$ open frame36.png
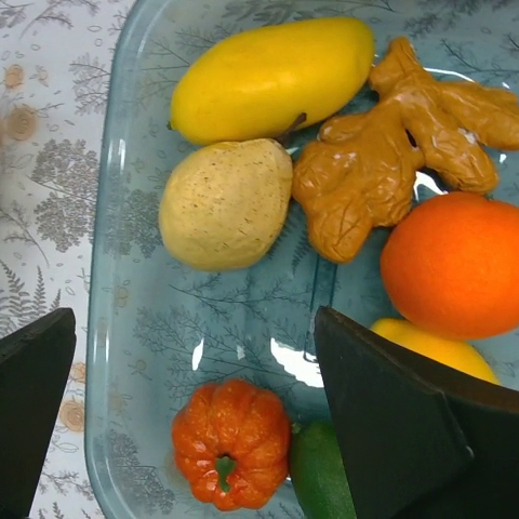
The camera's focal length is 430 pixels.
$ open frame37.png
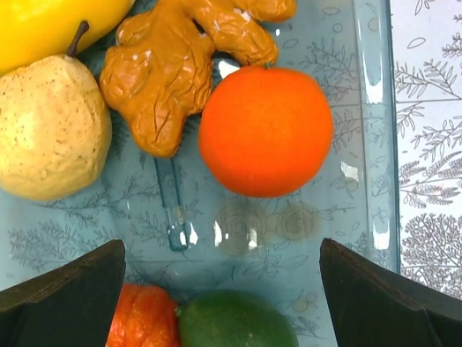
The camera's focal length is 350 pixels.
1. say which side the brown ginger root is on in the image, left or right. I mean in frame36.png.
right
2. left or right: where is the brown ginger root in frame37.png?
left
